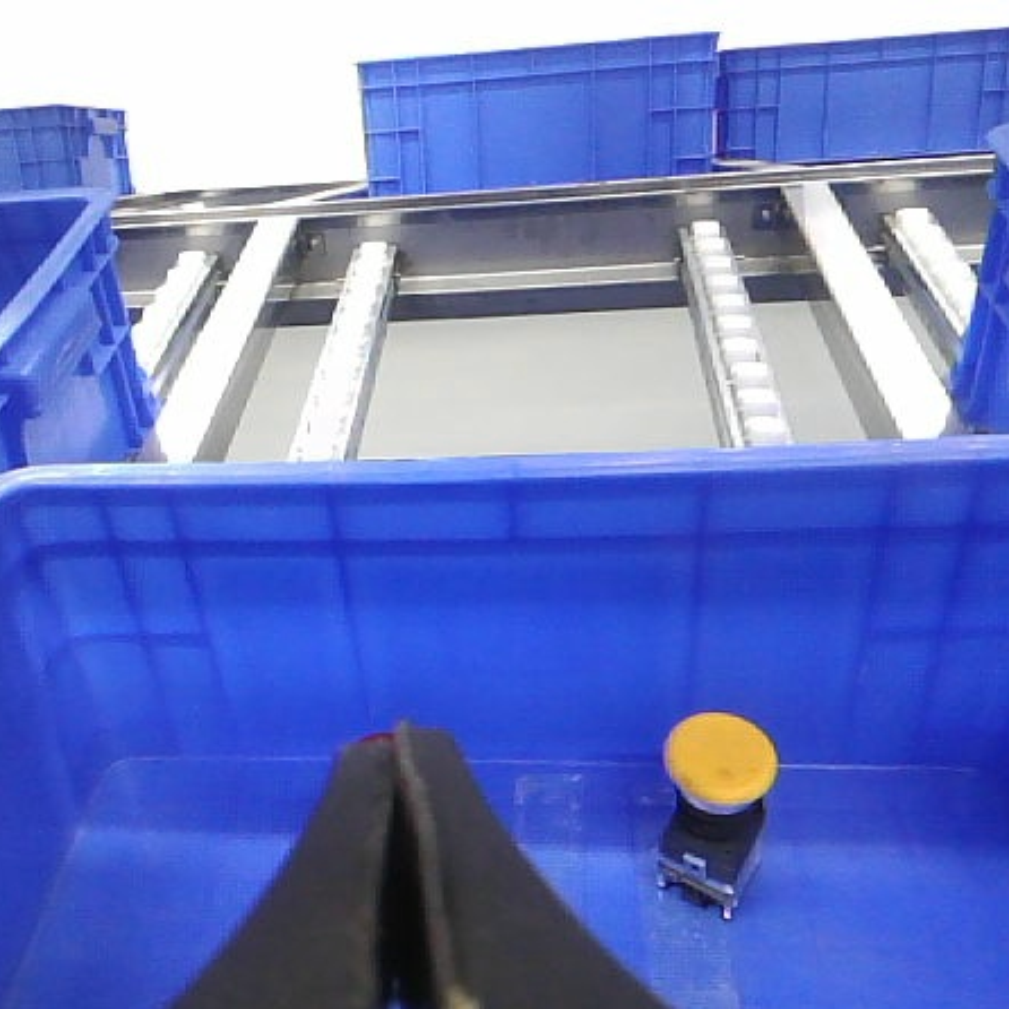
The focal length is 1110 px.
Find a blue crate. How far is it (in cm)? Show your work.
Location: (605, 111)
Opposite edges: (366, 131), (713, 102)
Span in pixels = sqrt((713 - 366)**2 + (131 - 102)**2) = 348 px
Real span ~ 41.8 cm
Depth = focal length * real span / span in pixels = 1110 * 41.8 / 348 = 133.3 cm
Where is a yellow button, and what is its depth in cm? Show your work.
Location: (722, 759)
Opposite edges: (666, 760), (777, 760)
Span in pixels = 777 - 666 = 111 px
Real span ~ 3.8 cm
Depth = focal length * real span / span in pixels = 1110 * 3.8 / 111 = 38.0 cm
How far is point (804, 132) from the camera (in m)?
1.65
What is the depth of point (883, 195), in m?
0.99
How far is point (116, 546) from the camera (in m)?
0.46
